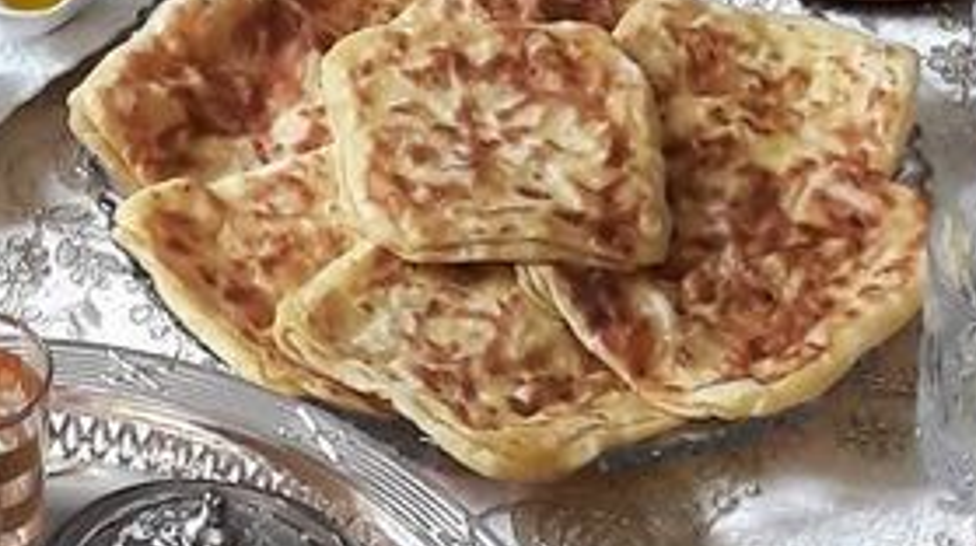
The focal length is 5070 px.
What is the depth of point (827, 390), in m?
1.865
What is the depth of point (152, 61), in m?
1.980
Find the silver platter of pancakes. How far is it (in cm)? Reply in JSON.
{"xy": [512, 176], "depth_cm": 189.1}
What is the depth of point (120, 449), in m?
1.857
